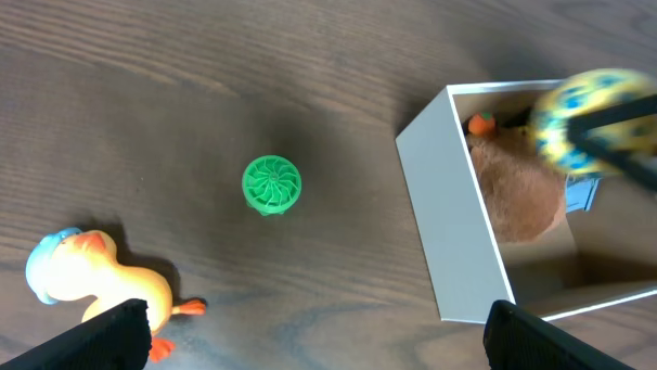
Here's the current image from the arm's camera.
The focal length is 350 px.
In this image, the small round toy at [600, 89] sits on the gripper's right.
Looking through the camera, the box at [583, 270] is about 0.373 m away.
The TCP must translate sideways to align with the yellow duck at [75, 270], by 0.164 m left.
Seen from the hand camera, aiming at the small round toy at [600, 89] calls for a shift up.
Right now, the green round toy at [272, 176] is 0.217 m from the gripper tips.
